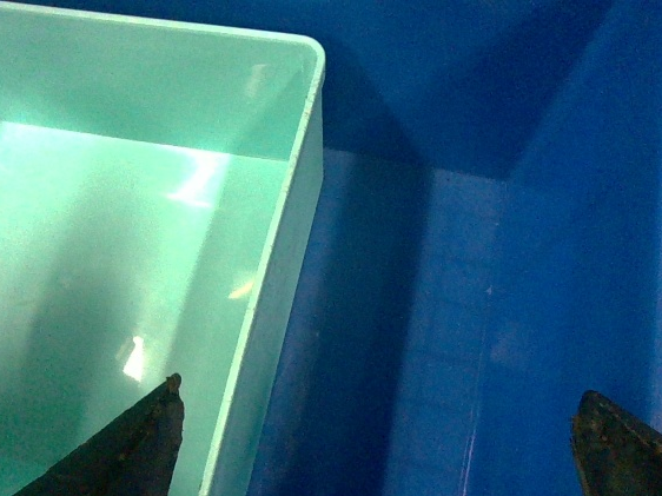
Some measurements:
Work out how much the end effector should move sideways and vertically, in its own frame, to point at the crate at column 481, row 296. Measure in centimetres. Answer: Right: 7.4 cm / down: 6.9 cm
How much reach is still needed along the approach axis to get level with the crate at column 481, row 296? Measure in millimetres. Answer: 161 mm
